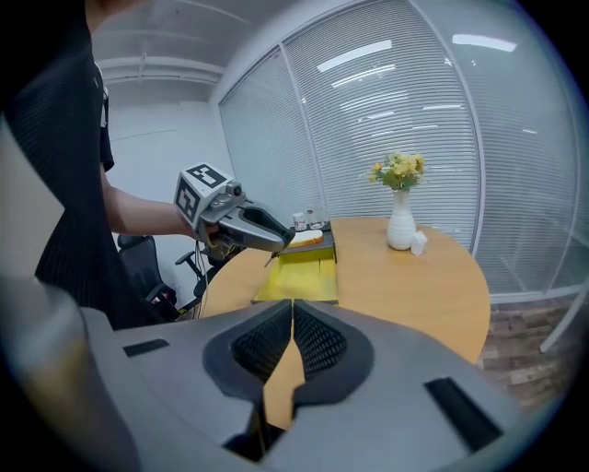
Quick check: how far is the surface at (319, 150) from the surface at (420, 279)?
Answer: 999 mm
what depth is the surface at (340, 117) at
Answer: 760 mm
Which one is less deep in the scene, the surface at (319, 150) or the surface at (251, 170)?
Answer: the surface at (319, 150)
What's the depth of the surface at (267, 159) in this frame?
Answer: 1247 mm
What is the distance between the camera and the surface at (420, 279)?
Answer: 277 mm
